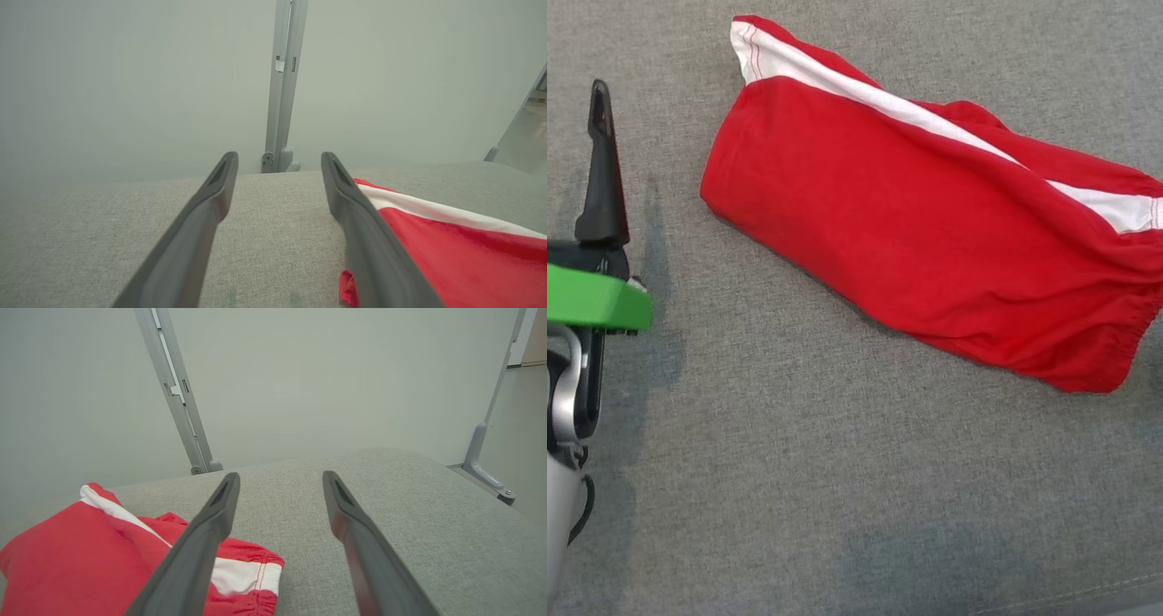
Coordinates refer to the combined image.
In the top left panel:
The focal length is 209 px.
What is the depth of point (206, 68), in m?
0.470
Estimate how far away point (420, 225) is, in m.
0.183
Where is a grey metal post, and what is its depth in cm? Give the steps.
Position in the image: (284, 85)
Edge pixels: (269, 84), (295, 87)
Apparent size = √((295 − 269)² + (87 − 84)²) = 26 px
True size ≈ 7.0 cm
Distance = focal length × true size ÷ apparent size = 209 × 7.0 ÷ 26 = 56.3 cm
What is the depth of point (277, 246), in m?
0.197
